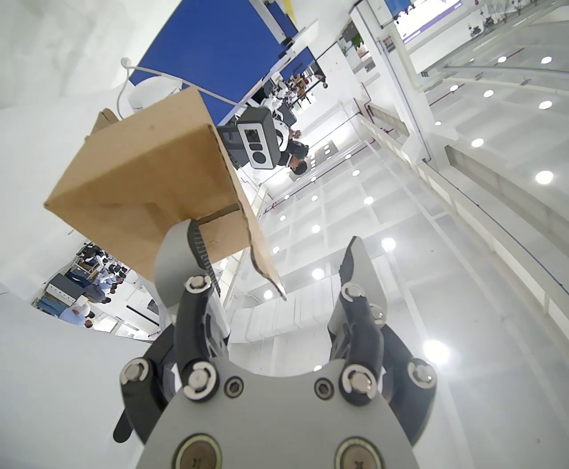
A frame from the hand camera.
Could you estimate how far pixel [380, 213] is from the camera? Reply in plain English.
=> Along the camera's viewing axis, pixel [380, 213] is 6.64 meters out.
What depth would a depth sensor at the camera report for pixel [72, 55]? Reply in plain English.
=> Pixel [72, 55] has a depth from the camera of 0.27 meters.
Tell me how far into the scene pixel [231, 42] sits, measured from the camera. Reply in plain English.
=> The distance from the camera to pixel [231, 42] is 0.79 meters.
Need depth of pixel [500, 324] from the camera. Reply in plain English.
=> The distance from the camera to pixel [500, 324] is 3.79 meters.
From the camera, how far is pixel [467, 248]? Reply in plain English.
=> In camera coordinates, pixel [467, 248] has a depth of 4.79 meters.
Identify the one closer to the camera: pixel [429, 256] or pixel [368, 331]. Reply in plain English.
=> Looking at pixel [429, 256] and pixel [368, 331], the camera sits closer to pixel [368, 331].
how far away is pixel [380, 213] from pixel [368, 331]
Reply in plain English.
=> The 3D distance between pixel [368, 331] and pixel [380, 213] comes to 7.36 meters.
